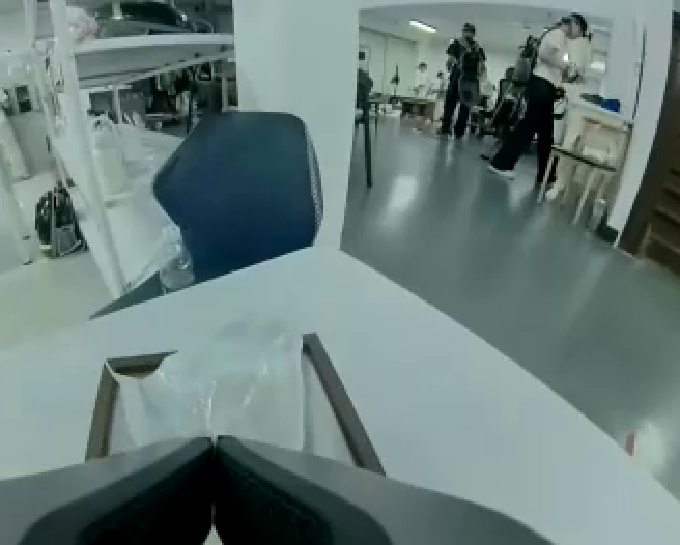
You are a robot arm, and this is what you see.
Operator: Report the point-to-point distance between the surface at (336, 303) and the surface at (212, 170). (in inches) A rough figure will do.
Robot: Around 20 inches, point to point.
Operator: So how far away from us is the surface at (21, 409) in this picture? (in inches) A rough figure will do.
Robot: That's 6 inches.
Operator: Need depth of the surface at (212, 170) from the camera. (in inches) A rough figure will do.
Robot: Looks like 26 inches.
Operator: Which one is closer up, the surface at (287, 11) or the surface at (336, 303)?
Robot: Going with the surface at (336, 303).
Operator: How far are the surface at (287, 11) and the surface at (374, 365) from each other? (in inches) A rough figure will do.
Robot: About 29 inches, straight-line.
Operator: Say which is nearer to the lens: the surface at (77, 380) or the surface at (204, 272).
Robot: The surface at (77, 380) is in front.
Operator: What's the depth of the surface at (374, 365) in this frame? (in inches) A rough figure will do.
Robot: Approximately 11 inches.
